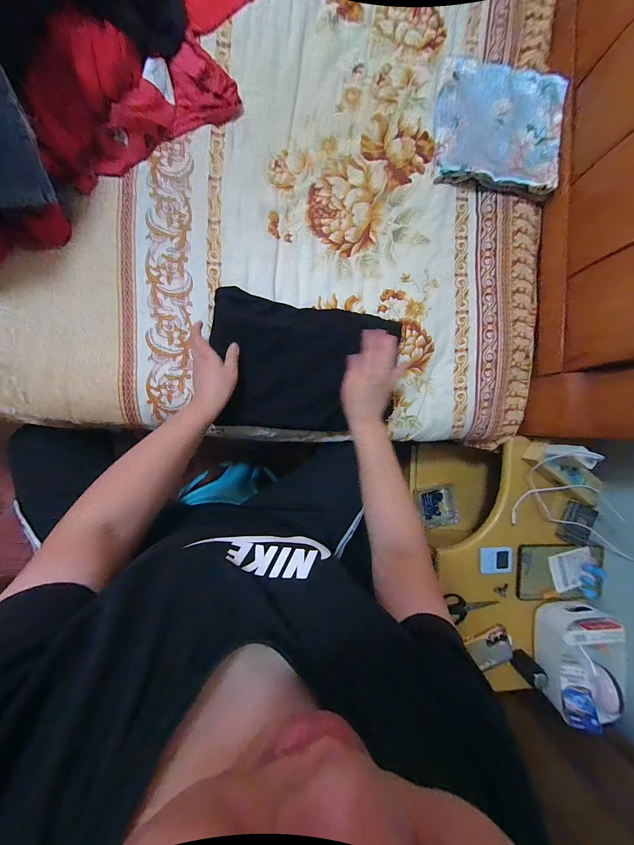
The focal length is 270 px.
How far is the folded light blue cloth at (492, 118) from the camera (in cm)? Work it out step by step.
Opposite edges: (433, 118), (561, 136)
Physical size ≈ 23.7 cm
Size in the image = √((561 - 433)² + (136 - 118)²) = 129 px
Depth = focal length × physical size / size in the image = 270 × 23.7 / 129 = 49.6 cm
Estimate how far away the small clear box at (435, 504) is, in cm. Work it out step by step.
Opposite edges: (433, 486), (442, 528)
Physical size ≈ 11.1 cm
Size in the image = √((442 - 433)² + (528 - 486)²) = 43 px
Depth = focal length × physical size / size in the image = 270 × 11.1 / 43 = 69.7 cm
